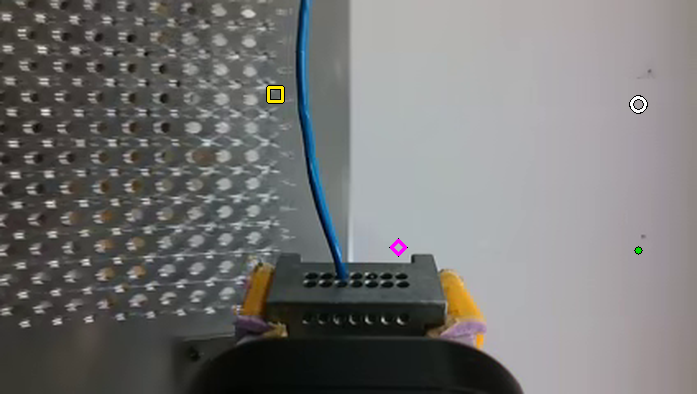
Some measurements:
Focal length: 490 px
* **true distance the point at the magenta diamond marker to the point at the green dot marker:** 229mm.
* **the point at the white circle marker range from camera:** 440mm.
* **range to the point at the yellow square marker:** 356mm.
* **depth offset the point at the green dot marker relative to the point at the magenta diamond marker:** 58mm.
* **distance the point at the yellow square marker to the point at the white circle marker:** 321mm.
